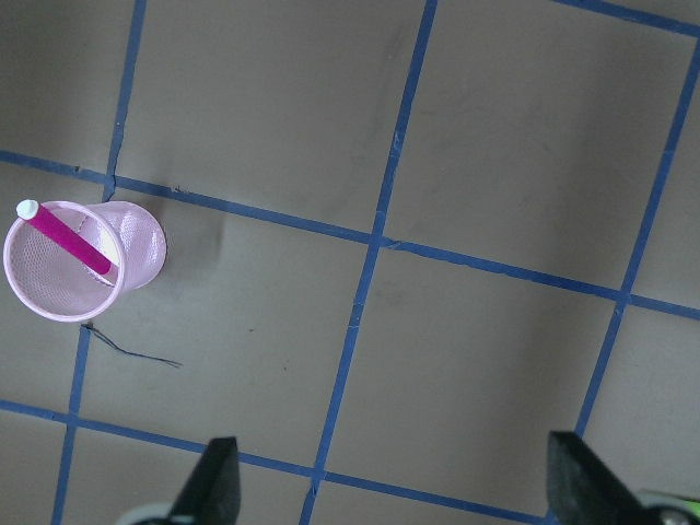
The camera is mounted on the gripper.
- finger alignment to the pink pen: 23 centimeters left, 7 centimeters up
- forward gap from the gripper tips along the gripper's pointing direction to the pink pen: 19 centimeters
